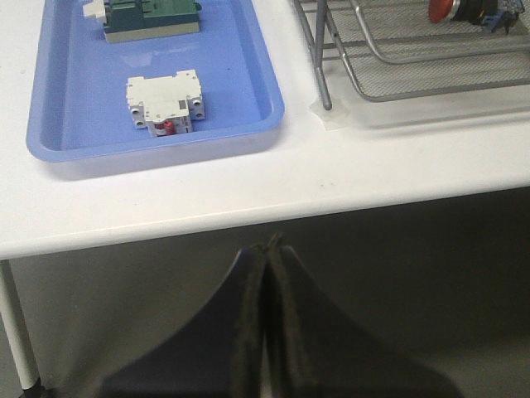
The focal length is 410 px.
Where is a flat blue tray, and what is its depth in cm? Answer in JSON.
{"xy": [74, 91], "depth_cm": 47.1}
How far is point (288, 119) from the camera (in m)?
0.459
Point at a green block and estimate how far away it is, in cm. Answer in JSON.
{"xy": [153, 18], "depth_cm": 50.5}
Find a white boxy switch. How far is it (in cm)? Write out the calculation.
Location: (163, 102)
Edges: (129, 109), (202, 99)
Size in the image = sqrt((202 - 129)**2 + (109 - 99)**2) = 74 px
True size ~ 7.4 cm
Distance from the camera = focal length * true size / size in the image = 410 * 7.4 / 74 = 41.0 cm
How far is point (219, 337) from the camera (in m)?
0.068
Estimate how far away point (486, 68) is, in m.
0.486
